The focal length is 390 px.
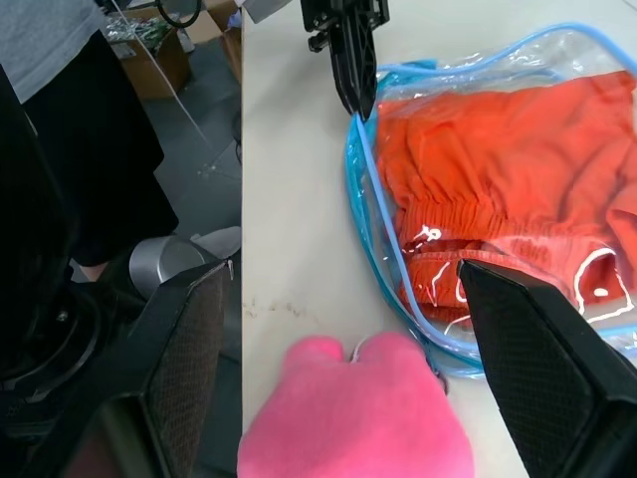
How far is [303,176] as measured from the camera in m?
0.331

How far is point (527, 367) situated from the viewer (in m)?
0.071

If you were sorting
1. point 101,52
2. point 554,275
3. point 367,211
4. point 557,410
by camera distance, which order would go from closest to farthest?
point 557,410
point 554,275
point 367,211
point 101,52

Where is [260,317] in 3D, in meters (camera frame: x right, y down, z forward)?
(-0.035, 0.052, 0.262)

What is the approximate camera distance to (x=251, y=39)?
50.8 cm

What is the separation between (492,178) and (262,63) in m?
0.323

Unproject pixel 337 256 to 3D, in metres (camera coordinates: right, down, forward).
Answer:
(0.017, 0.012, 0.277)

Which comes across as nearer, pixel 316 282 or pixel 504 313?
pixel 504 313

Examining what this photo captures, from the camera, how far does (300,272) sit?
277 mm

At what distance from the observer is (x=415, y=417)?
156 millimetres

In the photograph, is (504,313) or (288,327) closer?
(504,313)

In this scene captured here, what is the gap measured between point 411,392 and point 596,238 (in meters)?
0.145

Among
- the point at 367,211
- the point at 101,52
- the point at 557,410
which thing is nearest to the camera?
the point at 557,410

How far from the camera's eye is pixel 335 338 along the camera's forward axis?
24.2cm

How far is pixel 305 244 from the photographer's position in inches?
11.41

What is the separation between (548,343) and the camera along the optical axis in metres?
0.066

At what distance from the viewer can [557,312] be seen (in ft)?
0.228

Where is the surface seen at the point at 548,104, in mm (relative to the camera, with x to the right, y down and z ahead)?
(172, -98, 283)

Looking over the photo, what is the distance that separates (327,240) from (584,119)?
19.7cm

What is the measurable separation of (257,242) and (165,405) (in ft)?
0.794

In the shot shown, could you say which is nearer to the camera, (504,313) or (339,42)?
(504,313)

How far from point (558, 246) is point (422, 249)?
0.075 meters

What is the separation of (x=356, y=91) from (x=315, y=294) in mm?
153
